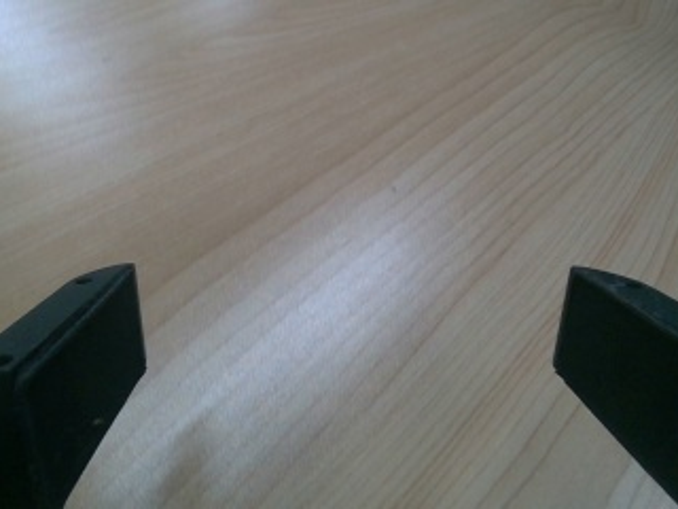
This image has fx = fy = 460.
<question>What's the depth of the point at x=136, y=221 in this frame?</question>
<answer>164 millimeters</answer>
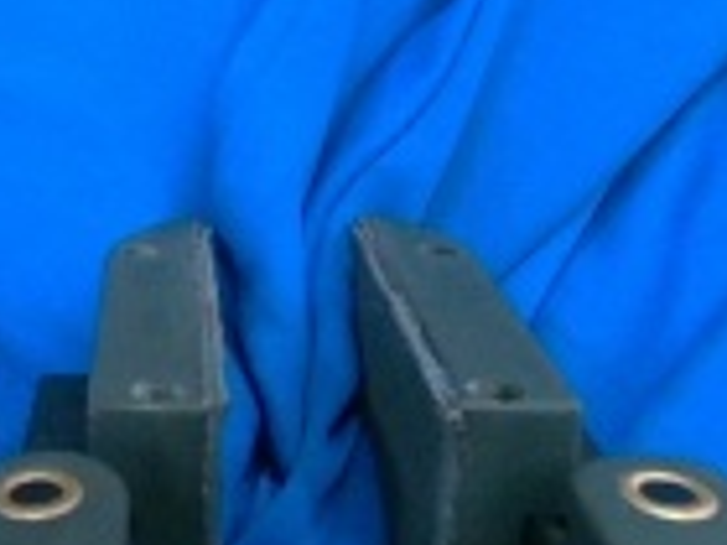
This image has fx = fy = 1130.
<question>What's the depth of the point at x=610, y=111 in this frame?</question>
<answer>114 millimeters</answer>
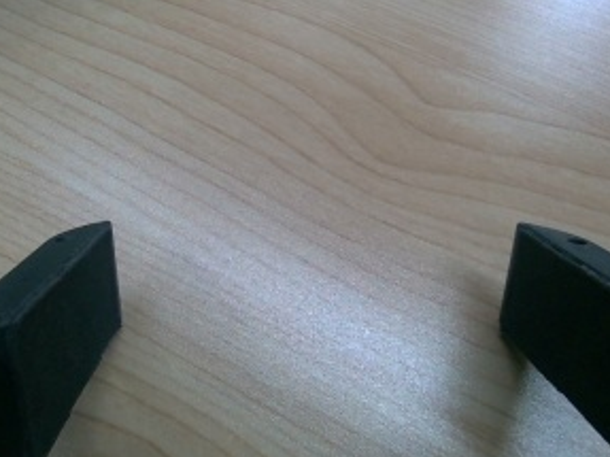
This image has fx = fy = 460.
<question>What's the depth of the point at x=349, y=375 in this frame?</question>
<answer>97 millimeters</answer>
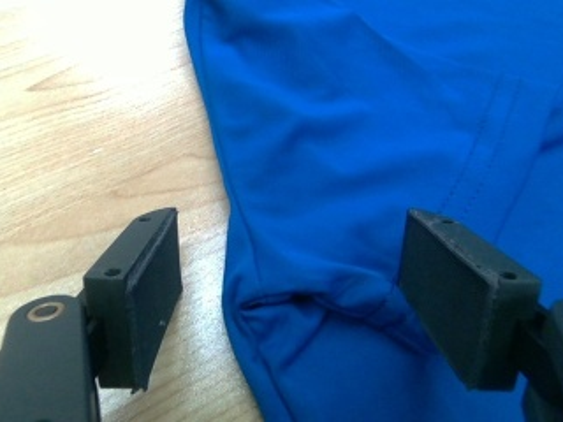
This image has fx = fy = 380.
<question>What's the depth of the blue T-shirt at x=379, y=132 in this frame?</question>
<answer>133 millimeters</answer>
